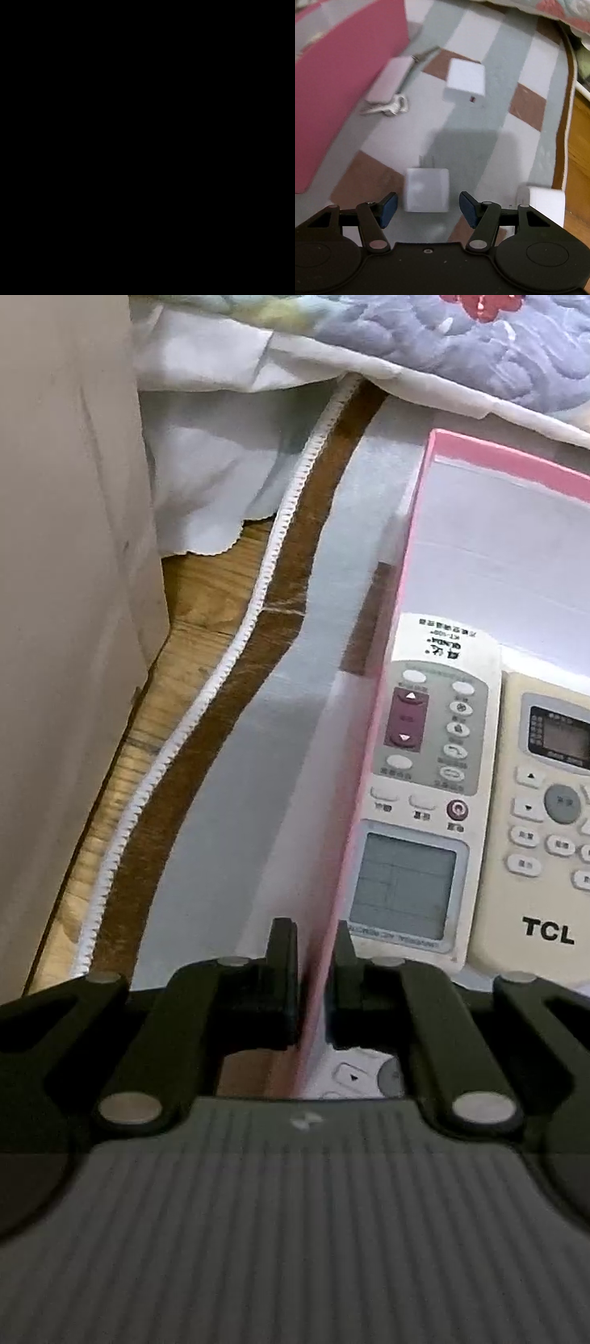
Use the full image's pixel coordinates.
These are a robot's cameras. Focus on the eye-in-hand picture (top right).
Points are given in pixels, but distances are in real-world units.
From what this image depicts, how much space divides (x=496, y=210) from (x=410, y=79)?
7.95 inches

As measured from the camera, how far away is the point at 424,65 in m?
0.232

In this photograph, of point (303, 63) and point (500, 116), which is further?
point (500, 116)

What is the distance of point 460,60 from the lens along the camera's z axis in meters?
0.204

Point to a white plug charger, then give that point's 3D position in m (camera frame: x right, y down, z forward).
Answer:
(427, 189), at (-0.011, 0.033, 0.131)

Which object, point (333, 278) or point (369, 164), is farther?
point (369, 164)

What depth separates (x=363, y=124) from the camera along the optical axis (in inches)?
7.58

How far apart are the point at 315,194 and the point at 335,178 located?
0.037m

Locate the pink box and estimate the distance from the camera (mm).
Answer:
(323, 99), 139 mm

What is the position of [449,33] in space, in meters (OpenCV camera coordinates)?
(0.017, -0.202, 0.253)

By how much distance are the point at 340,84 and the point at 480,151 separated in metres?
0.180

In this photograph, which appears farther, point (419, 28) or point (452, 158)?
point (419, 28)

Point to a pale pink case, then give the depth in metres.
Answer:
(391, 79), 0.202 metres

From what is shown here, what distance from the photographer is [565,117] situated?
9.05 inches

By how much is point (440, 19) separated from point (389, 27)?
0.125m

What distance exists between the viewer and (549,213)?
0.146 metres

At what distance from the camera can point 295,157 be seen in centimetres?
12.5

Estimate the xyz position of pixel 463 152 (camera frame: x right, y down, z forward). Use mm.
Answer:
(25, 6, 198)

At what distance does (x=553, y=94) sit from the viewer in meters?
0.239

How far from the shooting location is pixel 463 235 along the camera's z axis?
0.167 metres
